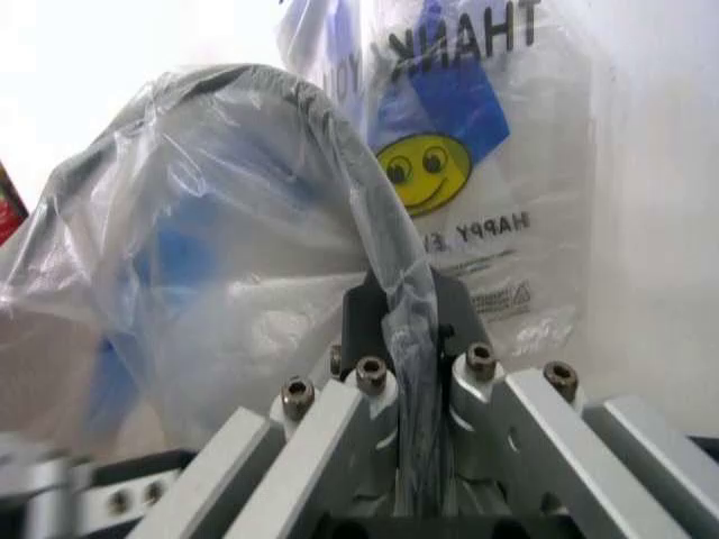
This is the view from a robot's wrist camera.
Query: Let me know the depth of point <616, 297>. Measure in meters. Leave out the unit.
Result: 0.411
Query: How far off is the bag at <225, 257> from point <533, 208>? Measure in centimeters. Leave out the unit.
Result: 31.6
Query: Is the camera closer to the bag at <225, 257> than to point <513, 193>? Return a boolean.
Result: True
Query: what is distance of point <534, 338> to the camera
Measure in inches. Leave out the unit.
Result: 15.9
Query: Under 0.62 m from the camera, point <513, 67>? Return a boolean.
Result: True
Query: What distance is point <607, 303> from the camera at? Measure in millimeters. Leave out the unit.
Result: 417
